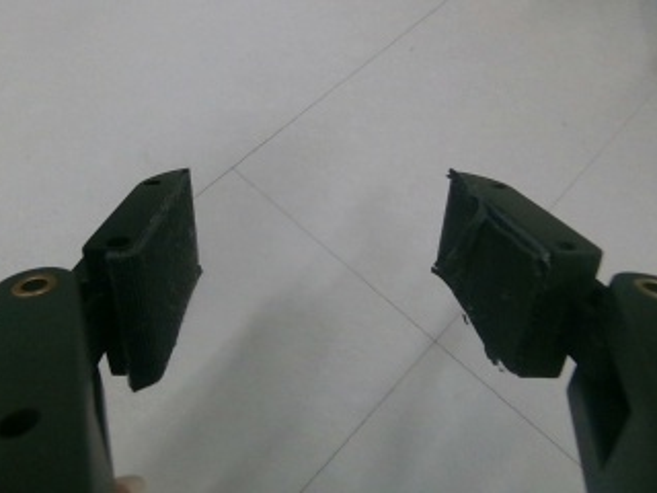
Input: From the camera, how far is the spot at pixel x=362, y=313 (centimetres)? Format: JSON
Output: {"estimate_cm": 14.0}
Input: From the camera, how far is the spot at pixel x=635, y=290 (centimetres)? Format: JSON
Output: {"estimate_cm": 7.6}
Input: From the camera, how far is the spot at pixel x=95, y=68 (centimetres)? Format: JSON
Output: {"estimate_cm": 18.8}
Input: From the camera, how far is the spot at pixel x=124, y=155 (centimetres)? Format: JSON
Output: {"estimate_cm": 16.7}
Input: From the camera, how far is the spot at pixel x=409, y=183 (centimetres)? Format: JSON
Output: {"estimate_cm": 16.2}
